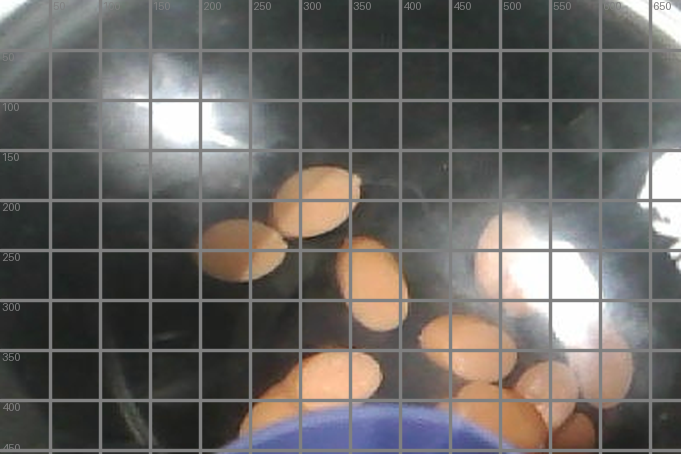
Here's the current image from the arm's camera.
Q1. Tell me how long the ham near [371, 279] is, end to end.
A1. The real-world length of the ham near [371, 279] comes to approximately 27 mm.

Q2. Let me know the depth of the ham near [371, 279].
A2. The image puts the ham near [371, 279] at a depth of 233 mm.

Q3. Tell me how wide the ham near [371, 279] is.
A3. The ham near [371, 279] measures 18 mm across.

